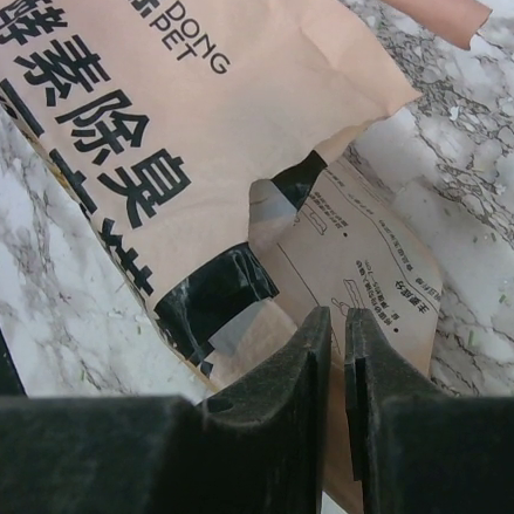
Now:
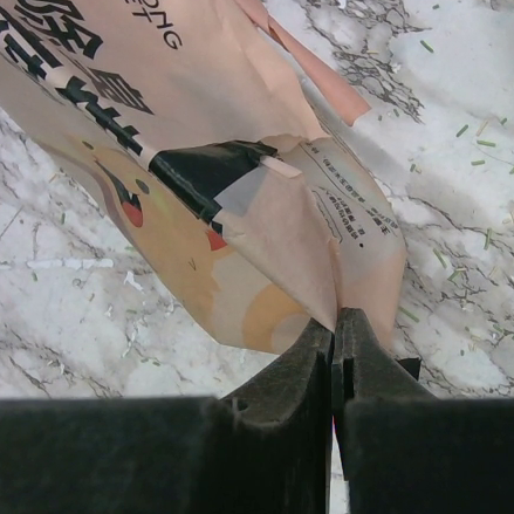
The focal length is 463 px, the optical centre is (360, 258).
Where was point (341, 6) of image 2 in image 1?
[452, 117]
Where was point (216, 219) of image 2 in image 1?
moved
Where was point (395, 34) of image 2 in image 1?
[504, 153]
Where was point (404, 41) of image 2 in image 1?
[513, 162]
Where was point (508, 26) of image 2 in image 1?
out of view
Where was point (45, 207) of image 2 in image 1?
hidden
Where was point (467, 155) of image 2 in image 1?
out of view
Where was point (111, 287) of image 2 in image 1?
hidden
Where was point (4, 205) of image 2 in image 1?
hidden
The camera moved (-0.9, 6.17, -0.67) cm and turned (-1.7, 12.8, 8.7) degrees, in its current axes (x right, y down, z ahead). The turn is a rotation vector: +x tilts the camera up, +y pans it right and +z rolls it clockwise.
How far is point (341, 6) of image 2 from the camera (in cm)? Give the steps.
In image 1: (452, 117)
Lens distortion: small
Without the rotation = (452, 117) rotated by (1.7, -12.8, -8.7) degrees = (325, 99)
Shift in y = 99 - 6 = 93 px
Pixels from centre = 99 - 258 = -159 px
Depth = (focal length * move down - pixels from centre * move ahead) / shift = (463 * 6.17 - (-159) * (-0.67)) / 93 = (2856.71 - 106.53) / 93 = 2750.18 / 93 = 29.6 cm
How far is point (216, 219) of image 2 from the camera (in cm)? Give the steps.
In image 1: it moved, so can't triangulate
Estimated depth ≈ 11.7 cm
